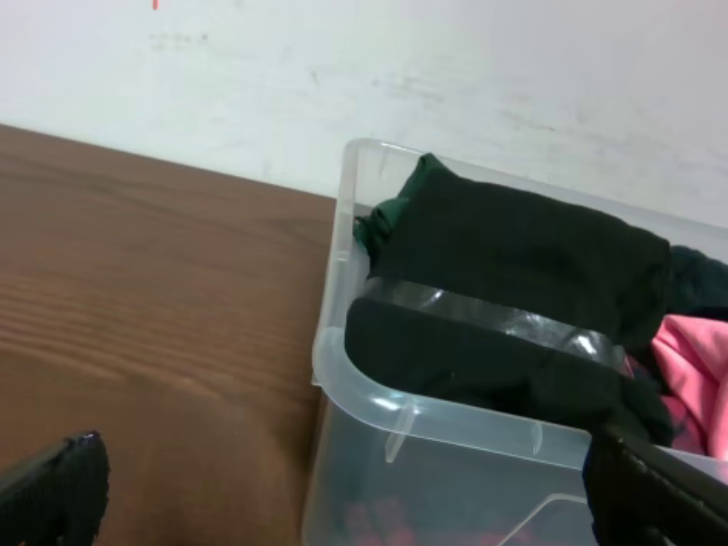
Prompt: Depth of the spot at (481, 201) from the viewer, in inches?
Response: approximately 10.1 inches

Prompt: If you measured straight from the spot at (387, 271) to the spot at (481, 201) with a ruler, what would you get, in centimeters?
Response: approximately 6.3 centimeters

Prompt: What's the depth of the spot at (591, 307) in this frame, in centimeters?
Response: approximately 22.1 centimeters

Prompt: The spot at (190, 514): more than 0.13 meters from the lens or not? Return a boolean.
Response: true

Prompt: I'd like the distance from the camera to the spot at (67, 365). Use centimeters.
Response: approximately 29.8 centimeters

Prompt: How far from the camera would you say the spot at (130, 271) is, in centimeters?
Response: approximately 39.3 centimeters

